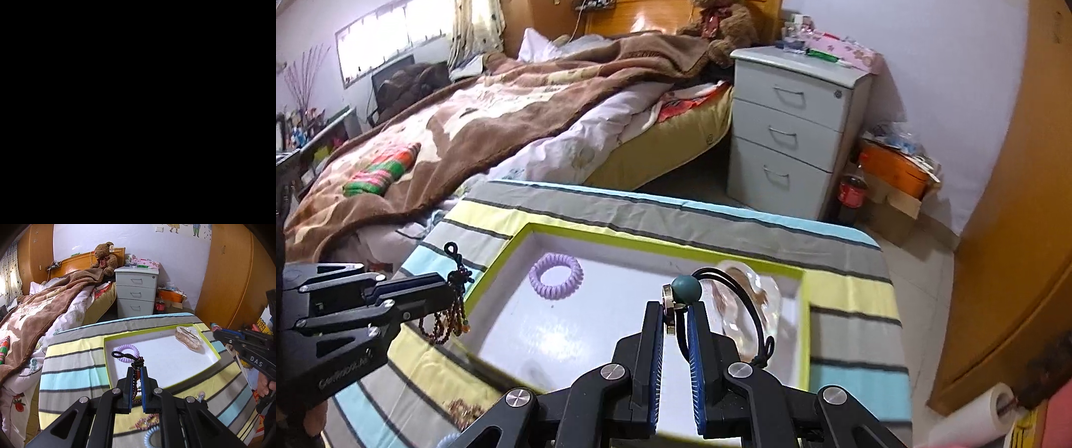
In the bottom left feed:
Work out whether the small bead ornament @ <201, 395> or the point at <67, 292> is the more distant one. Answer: point at <67, 292>
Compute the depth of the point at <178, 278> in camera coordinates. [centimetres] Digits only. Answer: 110.3
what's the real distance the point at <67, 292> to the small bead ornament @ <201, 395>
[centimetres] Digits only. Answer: 98.1
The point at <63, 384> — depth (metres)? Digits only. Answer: 0.183
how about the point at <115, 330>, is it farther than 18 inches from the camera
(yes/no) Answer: no
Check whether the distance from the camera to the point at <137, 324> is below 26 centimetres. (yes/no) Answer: no
